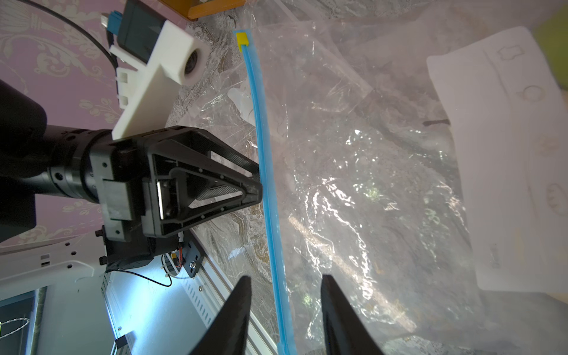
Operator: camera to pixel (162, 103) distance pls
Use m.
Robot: 0.160
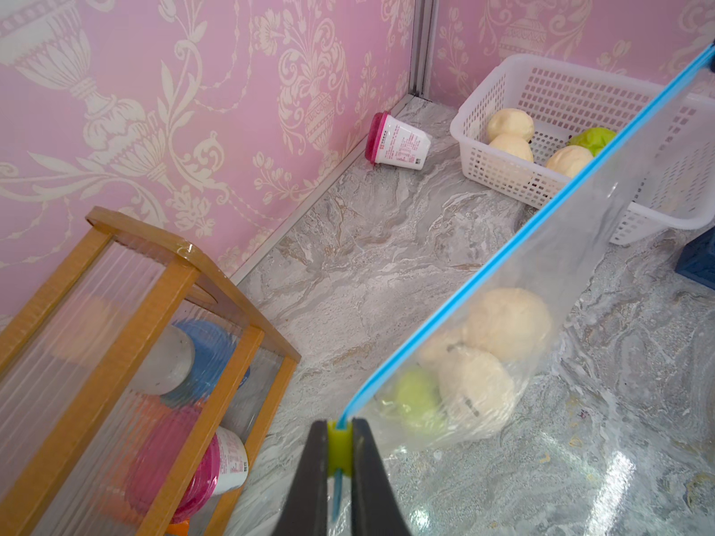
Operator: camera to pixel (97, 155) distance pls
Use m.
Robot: 0.298
